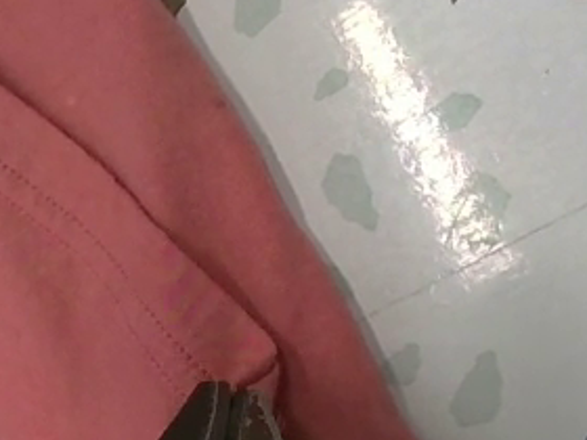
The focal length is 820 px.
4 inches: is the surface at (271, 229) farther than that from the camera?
Yes
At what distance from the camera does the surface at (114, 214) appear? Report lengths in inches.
7.0 inches
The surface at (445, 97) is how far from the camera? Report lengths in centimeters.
16.4 centimeters
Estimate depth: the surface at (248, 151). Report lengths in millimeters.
175 millimeters
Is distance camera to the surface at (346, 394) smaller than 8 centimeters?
No
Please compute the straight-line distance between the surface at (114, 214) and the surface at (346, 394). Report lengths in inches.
2.5 inches
